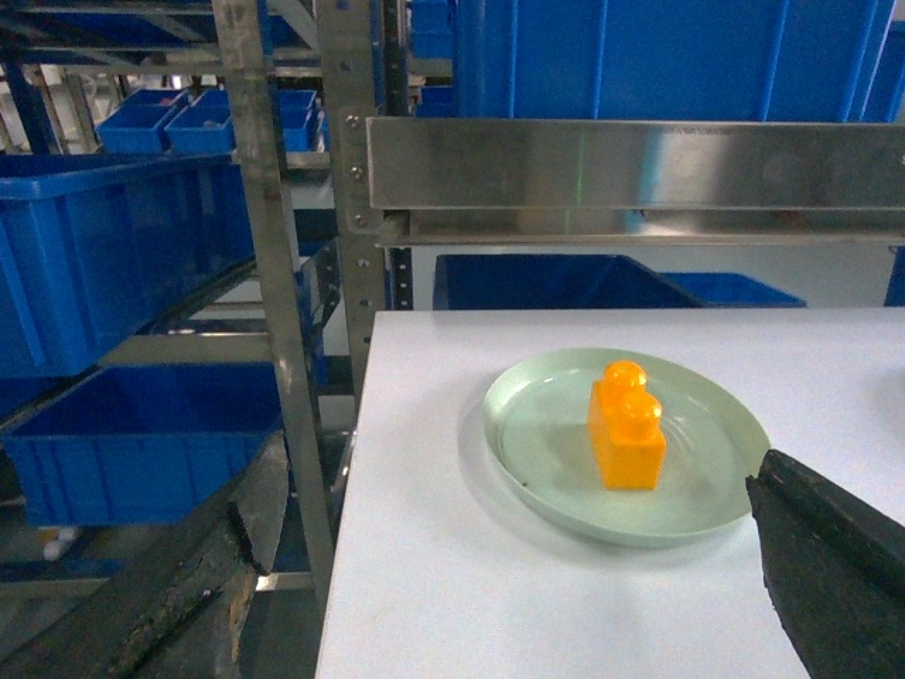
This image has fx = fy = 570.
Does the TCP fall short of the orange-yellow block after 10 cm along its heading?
Yep
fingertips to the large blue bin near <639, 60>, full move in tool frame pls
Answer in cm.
Right by 12.6 cm / up by 4.2 cm / forward by 40.7 cm
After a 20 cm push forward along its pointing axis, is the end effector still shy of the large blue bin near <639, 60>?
Yep
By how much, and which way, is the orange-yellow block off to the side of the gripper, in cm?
Right by 8.2 cm
